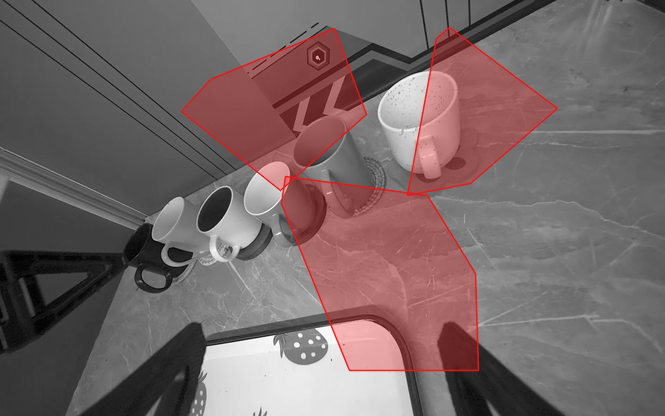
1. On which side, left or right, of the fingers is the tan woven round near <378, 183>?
right
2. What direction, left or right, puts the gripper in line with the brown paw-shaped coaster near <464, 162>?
right
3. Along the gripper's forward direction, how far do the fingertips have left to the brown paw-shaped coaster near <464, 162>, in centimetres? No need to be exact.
24 cm
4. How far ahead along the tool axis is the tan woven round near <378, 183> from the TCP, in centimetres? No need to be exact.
28 cm
